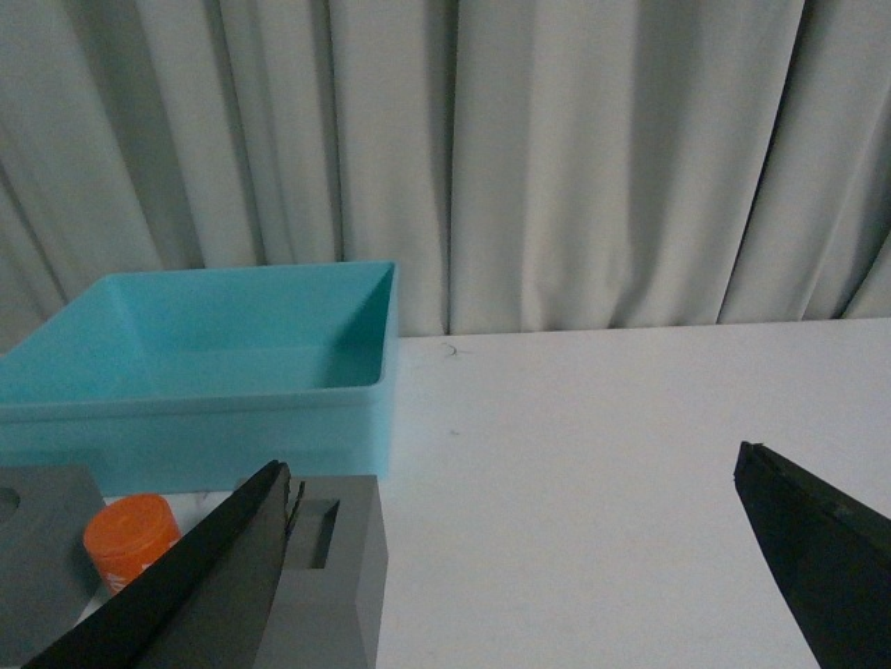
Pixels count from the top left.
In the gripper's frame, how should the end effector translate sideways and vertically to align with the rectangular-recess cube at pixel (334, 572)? 67 mm to the left, then 183 mm down.
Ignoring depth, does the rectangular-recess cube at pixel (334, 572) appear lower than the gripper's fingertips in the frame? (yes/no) Yes.
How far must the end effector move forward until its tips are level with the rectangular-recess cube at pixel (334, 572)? 116 mm.
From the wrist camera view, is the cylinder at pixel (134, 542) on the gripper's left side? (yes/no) Yes.
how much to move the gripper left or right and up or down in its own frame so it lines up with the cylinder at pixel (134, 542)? 185 mm to the left, then 185 mm down.
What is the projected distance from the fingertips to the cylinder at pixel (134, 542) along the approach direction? 136 mm.
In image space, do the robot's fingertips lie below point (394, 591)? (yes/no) No.
